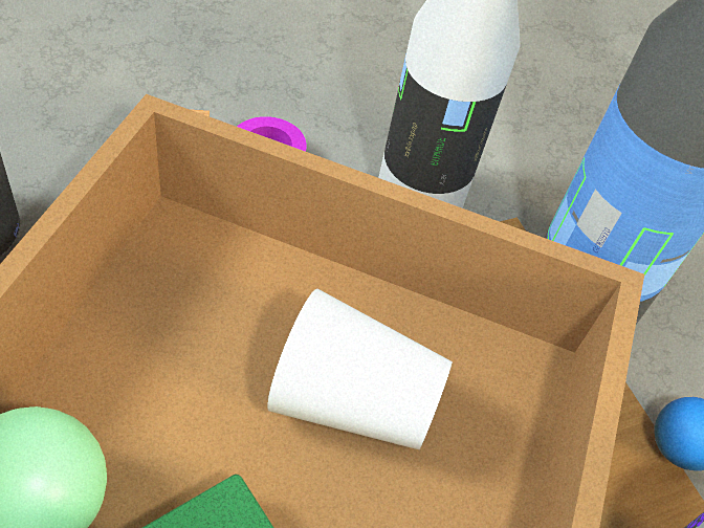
Would you say the spot at pixel (553, 154) or the spot at pixel (480, 78) is farther from the camera?
the spot at pixel (553, 154)
Find the depth of the ball at (694, 434). I need it in centimeters.
42.9 centimeters
When you look at this picture and think about how far things are from the camera, which would you say is nearer, the cup at (357, 375) or the spot at pixel (141, 283)?
the cup at (357, 375)
Give me the depth of the spot at pixel (657, 165). I need it in centimeters.
39.3 centimeters
Less than 80 centimeters between the lens and the spot at pixel (161, 416)? Write 1 for yes and 0 for no.
1
